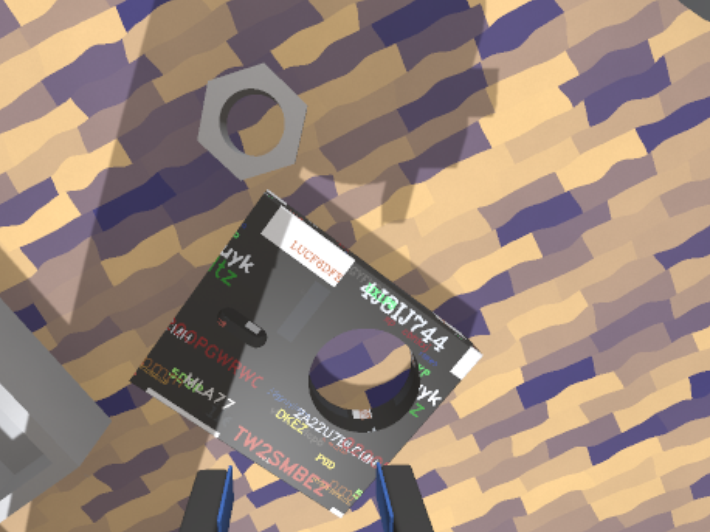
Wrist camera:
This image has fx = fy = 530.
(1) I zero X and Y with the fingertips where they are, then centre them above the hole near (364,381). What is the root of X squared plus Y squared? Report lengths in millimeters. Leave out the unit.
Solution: 22
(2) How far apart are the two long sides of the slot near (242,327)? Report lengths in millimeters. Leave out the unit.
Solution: 8
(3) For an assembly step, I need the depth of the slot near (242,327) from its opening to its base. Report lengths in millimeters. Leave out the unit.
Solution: 11
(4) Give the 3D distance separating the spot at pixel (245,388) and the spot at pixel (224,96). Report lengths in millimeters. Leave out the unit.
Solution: 100
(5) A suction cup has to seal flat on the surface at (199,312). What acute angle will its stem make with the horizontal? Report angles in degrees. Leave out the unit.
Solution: 90
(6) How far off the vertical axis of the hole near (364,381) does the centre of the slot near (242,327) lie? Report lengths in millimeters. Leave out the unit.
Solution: 48
